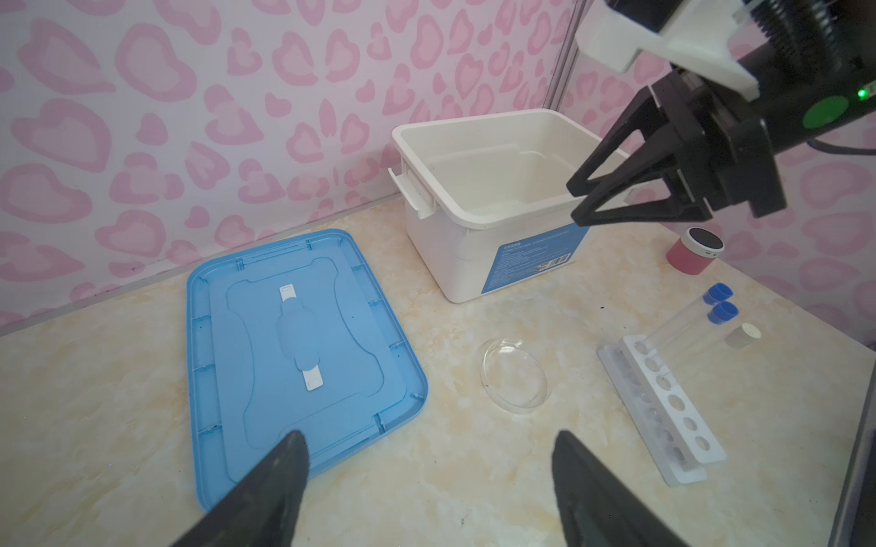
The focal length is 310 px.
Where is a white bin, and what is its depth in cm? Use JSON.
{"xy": [488, 169], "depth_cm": 57.2}
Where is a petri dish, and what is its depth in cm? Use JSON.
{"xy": [512, 374], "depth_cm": 40.5}
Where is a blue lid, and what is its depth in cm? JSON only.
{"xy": [302, 358], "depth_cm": 38.8}
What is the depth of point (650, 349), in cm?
37.8
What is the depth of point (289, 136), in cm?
48.5
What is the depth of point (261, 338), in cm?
40.1
